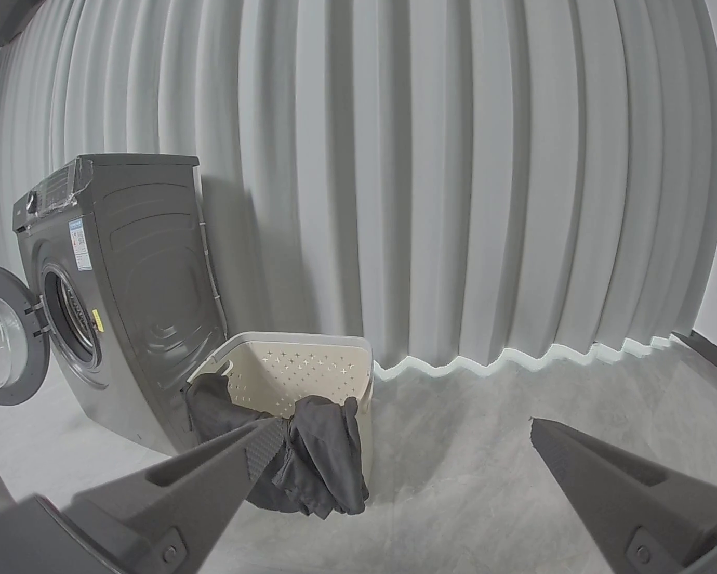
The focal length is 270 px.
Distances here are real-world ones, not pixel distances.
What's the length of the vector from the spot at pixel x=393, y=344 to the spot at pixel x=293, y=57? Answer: About 1125 mm.
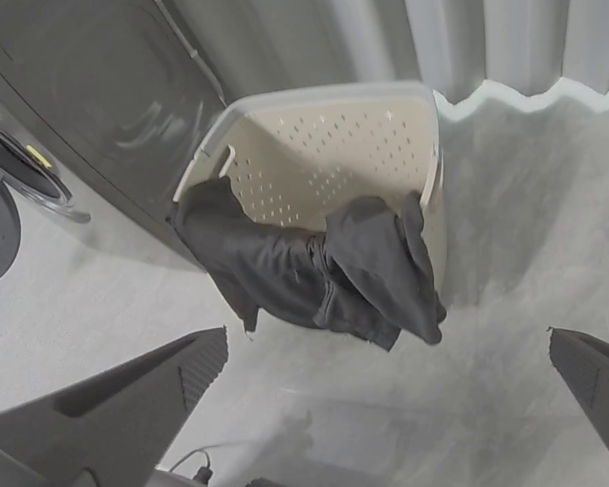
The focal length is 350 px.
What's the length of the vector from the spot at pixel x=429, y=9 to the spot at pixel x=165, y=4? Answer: About 606 mm.
